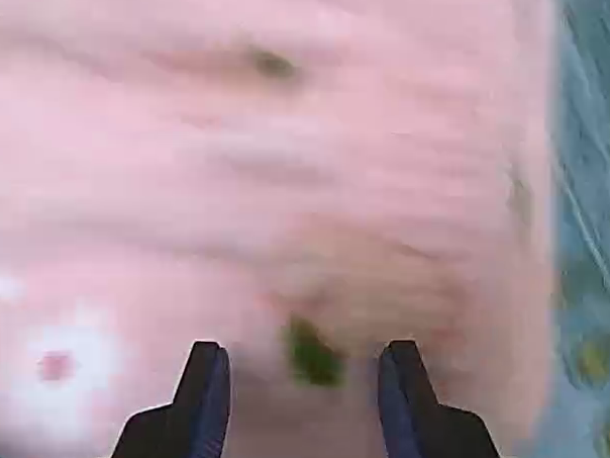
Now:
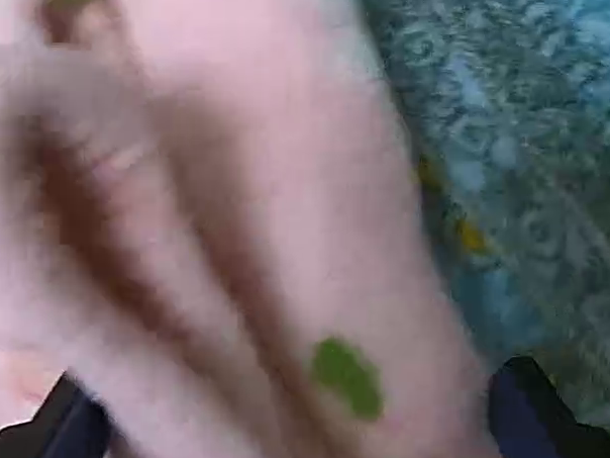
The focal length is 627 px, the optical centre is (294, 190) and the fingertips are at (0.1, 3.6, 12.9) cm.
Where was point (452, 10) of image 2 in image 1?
[594, 38]
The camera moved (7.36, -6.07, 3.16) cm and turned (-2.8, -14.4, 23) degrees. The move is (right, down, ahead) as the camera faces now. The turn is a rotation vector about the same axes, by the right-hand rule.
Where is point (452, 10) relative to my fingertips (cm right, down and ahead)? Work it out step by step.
Match in image 1: (594, 38)
Lens distortion: too large to triangulate
Estimated depth ~ 11.3 cm
Right of the camera ~ 3.0 cm
Down from the camera ~ -3.4 cm
Offset = (right, down, depth) - fingertips = (3.0, -3.4, 11.3) - (0.1, 3.6, 12.9) = (2.9, -7.0, -1.6) cm
If I closed now, would that point be between the fingertips? no
